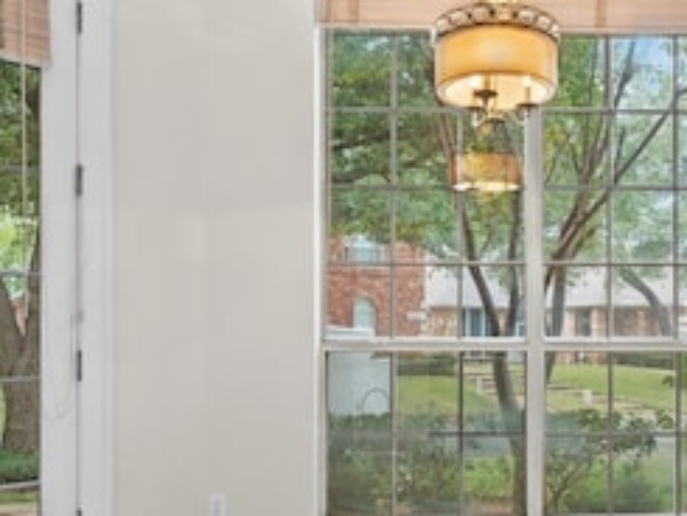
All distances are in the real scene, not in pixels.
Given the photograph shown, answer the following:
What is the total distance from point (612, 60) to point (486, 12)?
1.54 meters

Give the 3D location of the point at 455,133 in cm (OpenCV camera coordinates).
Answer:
(50, -53, 375)

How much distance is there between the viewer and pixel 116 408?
11.5 ft

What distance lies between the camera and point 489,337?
3.69 m

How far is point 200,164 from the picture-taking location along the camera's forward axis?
3.77 meters

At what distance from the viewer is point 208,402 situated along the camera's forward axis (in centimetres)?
372

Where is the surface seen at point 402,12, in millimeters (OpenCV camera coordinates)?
(264, -1006, 3703)

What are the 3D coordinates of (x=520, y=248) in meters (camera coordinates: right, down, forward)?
(0.77, -0.04, 3.70)

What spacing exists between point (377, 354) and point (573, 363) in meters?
0.85

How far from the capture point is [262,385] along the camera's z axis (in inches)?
146

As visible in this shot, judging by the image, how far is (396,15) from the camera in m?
3.71

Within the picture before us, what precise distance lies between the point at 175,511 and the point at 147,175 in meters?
1.36

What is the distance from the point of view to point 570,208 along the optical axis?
3663mm

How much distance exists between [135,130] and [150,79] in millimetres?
217

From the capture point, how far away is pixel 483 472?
3.64m

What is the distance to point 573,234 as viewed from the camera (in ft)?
12.0

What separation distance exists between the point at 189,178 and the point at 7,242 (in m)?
0.73

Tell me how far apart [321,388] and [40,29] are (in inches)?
67.6
